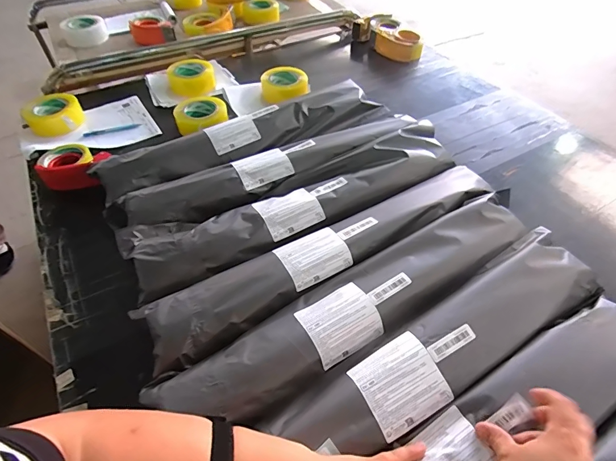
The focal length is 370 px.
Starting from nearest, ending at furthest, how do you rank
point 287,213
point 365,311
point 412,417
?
point 412,417 < point 365,311 < point 287,213

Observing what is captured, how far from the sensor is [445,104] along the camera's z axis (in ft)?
3.283

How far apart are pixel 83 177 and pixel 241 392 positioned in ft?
2.041

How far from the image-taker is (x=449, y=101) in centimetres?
100.6

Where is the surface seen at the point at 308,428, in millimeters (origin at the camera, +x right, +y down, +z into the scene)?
(0, 220, 412)

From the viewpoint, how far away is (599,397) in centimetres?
43.8

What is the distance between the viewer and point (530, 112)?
977mm

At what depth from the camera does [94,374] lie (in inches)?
21.55

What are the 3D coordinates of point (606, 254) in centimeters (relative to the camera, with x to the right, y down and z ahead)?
(53.5, 4.2, 66.6)

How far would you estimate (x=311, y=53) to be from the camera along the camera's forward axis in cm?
131.1

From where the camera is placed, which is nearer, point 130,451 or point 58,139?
point 130,451

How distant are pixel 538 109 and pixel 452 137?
0.935ft

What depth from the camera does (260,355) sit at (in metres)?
0.467

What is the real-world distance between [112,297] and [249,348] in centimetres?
29.1

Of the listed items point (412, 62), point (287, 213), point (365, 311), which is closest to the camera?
point (365, 311)

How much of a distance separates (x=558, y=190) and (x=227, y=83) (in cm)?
84.7

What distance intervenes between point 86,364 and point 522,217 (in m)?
0.796

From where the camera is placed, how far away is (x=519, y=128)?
3.042 ft

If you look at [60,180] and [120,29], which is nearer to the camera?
[60,180]

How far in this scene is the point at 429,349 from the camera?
0.464 m

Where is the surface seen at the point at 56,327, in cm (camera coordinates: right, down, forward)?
(-40.1, 15.5, 59.2)

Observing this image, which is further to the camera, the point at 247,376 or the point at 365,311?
the point at 365,311

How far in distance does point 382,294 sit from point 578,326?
0.260 metres
